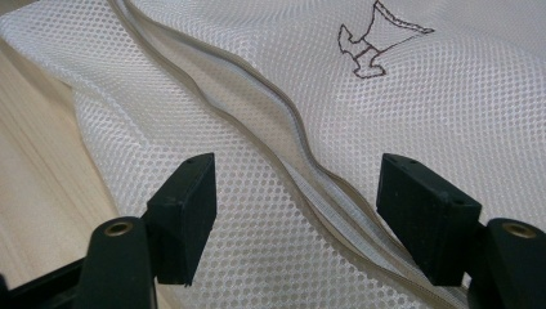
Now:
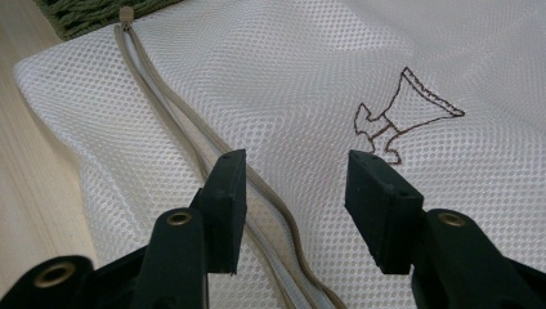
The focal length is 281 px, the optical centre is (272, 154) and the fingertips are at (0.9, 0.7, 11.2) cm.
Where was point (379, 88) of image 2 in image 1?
[356, 14]
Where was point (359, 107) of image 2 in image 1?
[341, 28]
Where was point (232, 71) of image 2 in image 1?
[215, 2]
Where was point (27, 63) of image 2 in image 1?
[10, 16]
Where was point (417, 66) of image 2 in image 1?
[386, 1]
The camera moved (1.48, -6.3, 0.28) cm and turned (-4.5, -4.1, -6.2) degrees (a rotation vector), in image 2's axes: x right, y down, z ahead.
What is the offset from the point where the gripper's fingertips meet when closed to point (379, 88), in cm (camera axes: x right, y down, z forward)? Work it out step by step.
In image 1: (356, 14)
Lens distortion: small
Without the rotation = (356, 14) rotated by (4.5, 4.1, 6.2) degrees = (400, -7)
Disparity in y = -7 - 88 = -95 px
Pixels from centre = -7 - 154 = -161 px
Depth = (focal length · move down - pixels from centre · move ahead) / disparity = (281 · (-6.3) - (-161) · 0.28) / (-95) = (-1770.3 - (-45.08)) / (-95) = -1725.22 / (-95) = 18.2 cm
Right of the camera = (x - centre x) · depth / focal length = (379 - 272) · 18.2 / 281 = 6.9 cm
Down from the camera = (y - centre y) · depth / focal length = (88 - 154) · 18.2 / 281 = -4.3 cm
From the fingertips = (right, down, depth) - fingertips = (6.9, -4.3, 18.2) - (0.9, 0.7, 11.2) = (6.0, -5.0, 7.0) cm
Between the fingers? no
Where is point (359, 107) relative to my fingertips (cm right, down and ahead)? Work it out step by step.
In image 1: (341, 28)
Lens distortion: small
Without the rotation = (341, 28) rotated by (4.5, 4.1, 6.2) degrees = (381, 7)
Disparity in y = 7 - 107 = -100 px
Pixels from centre = 7 - 154 = -147 px
Depth = (focal length · move down - pixels from centre · move ahead) / disparity = (281 · (-6.3) - (-147) · 0.28) / (-100) = (-1770.3 - (-41.16)) / (-100) = -1729.14 / (-100) = 17.3 cm
Right of the camera = (x - centre x) · depth / focal length = (359 - 272) · 17.3 / 281 = 5.4 cm
Down from the camera = (y - centre y) · depth / focal length = (107 - 154) · 17.3 / 281 = -2.9 cm
From the fingertips = (right, down, depth) - fingertips = (5.4, -2.9, 17.3) - (0.9, 0.7, 11.2) = (4.5, -3.6, 6.1) cm
Between the fingers? no
